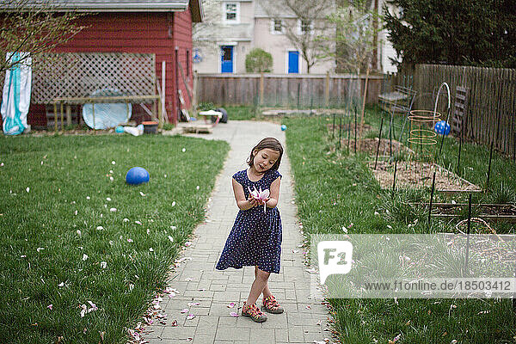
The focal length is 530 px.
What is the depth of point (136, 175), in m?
7.637
